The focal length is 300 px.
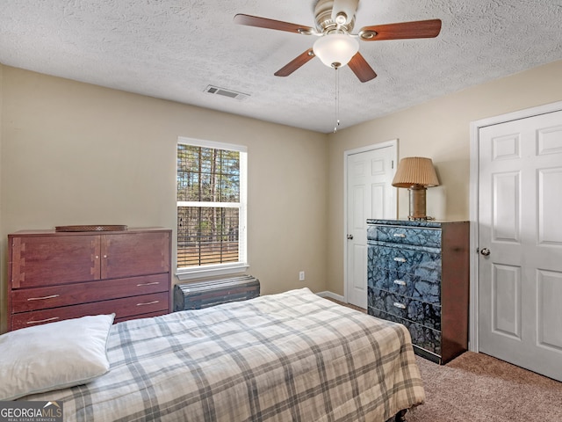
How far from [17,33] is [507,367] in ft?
15.1

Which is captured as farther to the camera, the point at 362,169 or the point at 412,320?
the point at 362,169

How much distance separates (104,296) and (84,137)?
153cm

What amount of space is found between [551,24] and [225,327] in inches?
110

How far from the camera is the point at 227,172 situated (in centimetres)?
380

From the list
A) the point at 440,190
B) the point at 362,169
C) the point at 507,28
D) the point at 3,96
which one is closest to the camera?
the point at 507,28

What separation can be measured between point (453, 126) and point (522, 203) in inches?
39.1

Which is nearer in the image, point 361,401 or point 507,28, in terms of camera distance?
point 361,401

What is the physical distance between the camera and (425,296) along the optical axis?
270 centimetres

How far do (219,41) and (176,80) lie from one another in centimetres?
82

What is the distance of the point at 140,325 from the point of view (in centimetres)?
180

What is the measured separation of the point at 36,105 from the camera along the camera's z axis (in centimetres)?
264

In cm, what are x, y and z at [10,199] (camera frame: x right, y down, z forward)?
(-233, -10, 254)

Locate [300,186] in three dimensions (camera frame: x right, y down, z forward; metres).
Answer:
(0.29, -0.36, 4.38)

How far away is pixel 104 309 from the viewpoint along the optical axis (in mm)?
2492

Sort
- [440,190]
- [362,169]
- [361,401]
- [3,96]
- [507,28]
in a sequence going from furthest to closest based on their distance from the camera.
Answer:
[362,169]
[440,190]
[3,96]
[507,28]
[361,401]

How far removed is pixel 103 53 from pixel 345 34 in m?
1.87

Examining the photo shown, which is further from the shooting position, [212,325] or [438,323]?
[438,323]

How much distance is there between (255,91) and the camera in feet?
9.99

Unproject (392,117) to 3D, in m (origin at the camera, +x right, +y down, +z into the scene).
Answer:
(1.38, -1.16, 3.66)

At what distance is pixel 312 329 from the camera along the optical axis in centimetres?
175

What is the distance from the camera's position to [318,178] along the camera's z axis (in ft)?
15.0

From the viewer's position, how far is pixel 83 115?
2846 mm
